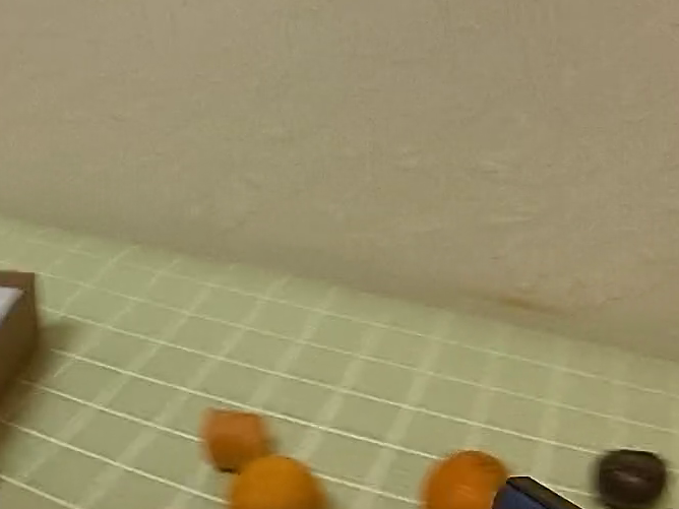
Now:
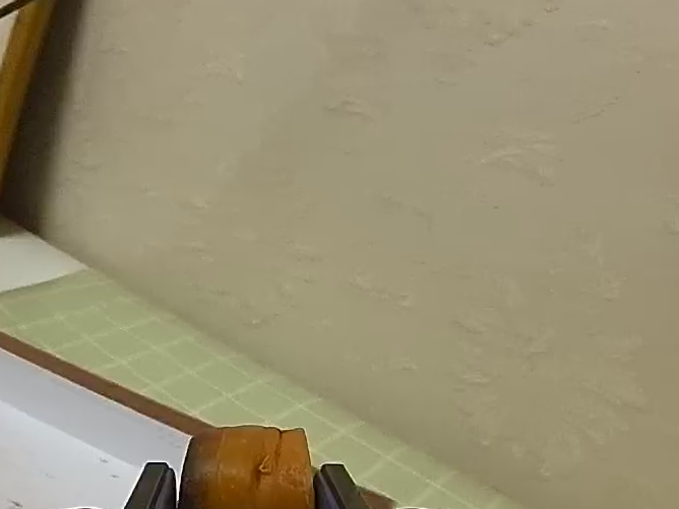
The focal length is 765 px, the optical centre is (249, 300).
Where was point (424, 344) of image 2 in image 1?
[90, 145]
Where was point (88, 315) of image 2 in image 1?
out of view
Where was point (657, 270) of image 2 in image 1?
[254, 10]
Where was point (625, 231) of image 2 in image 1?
out of view
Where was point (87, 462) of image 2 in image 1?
out of view
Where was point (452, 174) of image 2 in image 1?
out of view
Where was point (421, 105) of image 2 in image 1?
out of view
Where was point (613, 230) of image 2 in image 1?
out of view
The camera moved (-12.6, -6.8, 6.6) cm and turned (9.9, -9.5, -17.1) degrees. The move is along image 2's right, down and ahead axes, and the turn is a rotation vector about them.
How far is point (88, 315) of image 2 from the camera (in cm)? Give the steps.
Same point in image 1: out of view, so can't triangulate
Depth by eye ≈ 60.1 cm
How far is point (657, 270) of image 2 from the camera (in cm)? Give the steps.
Same point in image 1: (254, 10)
Lens distortion: too large to triangulate
Depth by eye ≈ 42.4 cm
